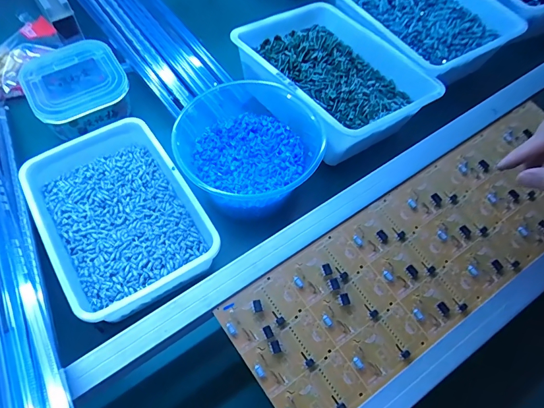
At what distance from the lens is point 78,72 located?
0.43 metres

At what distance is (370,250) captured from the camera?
31.6 cm

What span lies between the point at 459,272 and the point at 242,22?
0.60 meters

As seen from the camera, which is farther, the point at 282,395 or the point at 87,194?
the point at 87,194

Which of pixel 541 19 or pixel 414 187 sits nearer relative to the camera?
pixel 414 187

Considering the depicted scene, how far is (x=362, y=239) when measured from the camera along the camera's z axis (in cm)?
31.8

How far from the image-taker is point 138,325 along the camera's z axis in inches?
10.40

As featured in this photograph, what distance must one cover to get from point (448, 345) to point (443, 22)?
15.64 inches

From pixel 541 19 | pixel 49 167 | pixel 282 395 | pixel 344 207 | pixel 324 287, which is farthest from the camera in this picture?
pixel 541 19

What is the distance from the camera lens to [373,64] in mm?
470

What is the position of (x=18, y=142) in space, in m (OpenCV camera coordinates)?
(-0.314, -0.076, 0.439)

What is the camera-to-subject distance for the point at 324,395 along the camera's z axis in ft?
0.86

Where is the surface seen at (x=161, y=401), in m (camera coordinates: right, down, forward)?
(-0.098, 0.174, 0.303)

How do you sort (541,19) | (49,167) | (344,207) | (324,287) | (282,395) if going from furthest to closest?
(541,19) > (49,167) > (344,207) > (324,287) > (282,395)

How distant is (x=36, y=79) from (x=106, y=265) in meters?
0.25

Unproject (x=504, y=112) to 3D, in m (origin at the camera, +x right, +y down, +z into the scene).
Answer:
(0.225, -0.087, 0.396)

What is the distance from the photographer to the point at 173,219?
0.38m

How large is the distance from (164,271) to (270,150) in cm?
16.7

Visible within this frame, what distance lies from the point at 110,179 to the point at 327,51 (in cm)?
30.2

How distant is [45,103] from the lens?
1.345 ft

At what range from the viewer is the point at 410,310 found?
0.979 ft

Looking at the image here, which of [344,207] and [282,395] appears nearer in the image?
[282,395]

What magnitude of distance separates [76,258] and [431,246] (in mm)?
329
